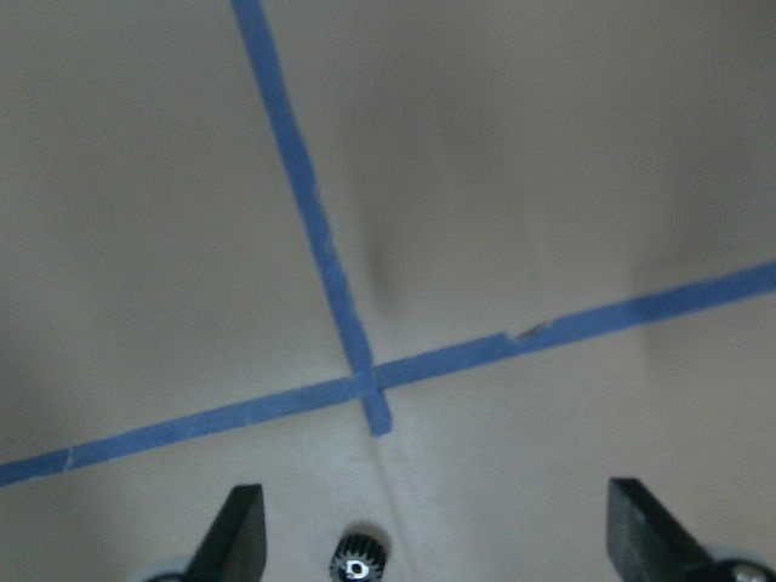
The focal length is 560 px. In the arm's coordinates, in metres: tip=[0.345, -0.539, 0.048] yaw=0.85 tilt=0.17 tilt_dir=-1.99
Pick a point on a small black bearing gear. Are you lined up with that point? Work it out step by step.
Small black bearing gear: at (359, 558)
Where the gripper would land: (445, 419)
Gap right in the image: about -0.034 m
Gap up in the image: about -0.058 m
Image right, in the arm's axes = (cos(yaw), sin(yaw)) = (cos(0.85), sin(0.85)) = (0.660, 0.751)
Image up, in the arm's axes = (-sin(yaw), cos(yaw)) = (-0.751, 0.660)
Move = gap right * image right + gap up * image up = -0.034 * (0.660, 0.751) + (-0.058) * (-0.751, 0.660) = (0.021, -0.064) m
Target = tip + move = (0.345, -0.539) + (0.021, -0.064) = (0.366, -0.603) m
Distance to move = sqrt(0.021^2 + (-0.064)^2) = 0.067 m
Lined up (within 0.02 m)? 0.067 >= 0.02, so no
